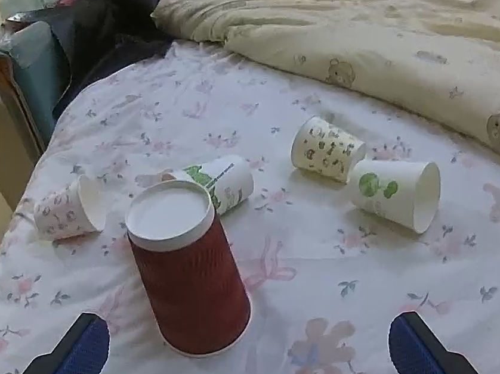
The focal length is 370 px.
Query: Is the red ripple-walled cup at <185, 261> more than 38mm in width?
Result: Yep.
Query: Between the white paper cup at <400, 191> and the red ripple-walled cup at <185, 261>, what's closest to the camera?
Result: The nearer one is the red ripple-walled cup.
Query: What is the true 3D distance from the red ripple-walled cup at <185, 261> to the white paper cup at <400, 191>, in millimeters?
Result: Best guess: 211mm.
